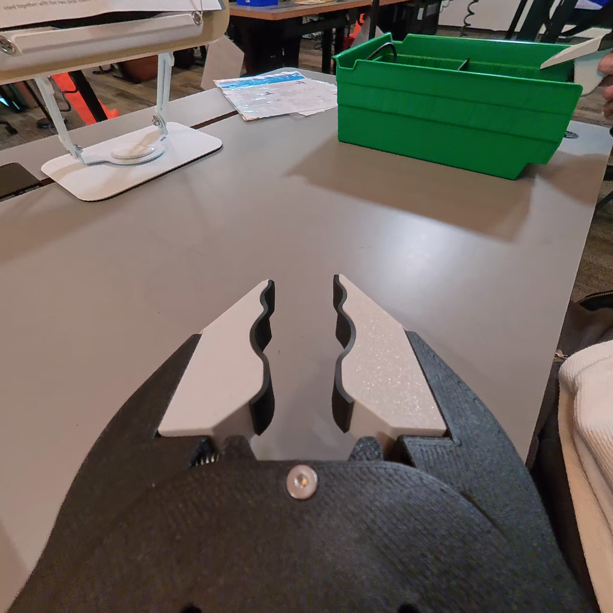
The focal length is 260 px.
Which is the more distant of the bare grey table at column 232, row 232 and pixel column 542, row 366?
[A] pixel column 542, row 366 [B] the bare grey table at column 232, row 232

B

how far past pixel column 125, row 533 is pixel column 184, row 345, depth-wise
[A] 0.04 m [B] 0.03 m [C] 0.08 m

A

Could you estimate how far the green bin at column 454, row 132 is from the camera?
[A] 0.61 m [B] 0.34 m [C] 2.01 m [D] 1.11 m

B

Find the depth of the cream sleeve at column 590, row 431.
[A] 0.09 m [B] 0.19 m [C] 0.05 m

B

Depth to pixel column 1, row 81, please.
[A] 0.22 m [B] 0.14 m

A

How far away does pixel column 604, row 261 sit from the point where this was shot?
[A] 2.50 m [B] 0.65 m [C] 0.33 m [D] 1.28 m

D

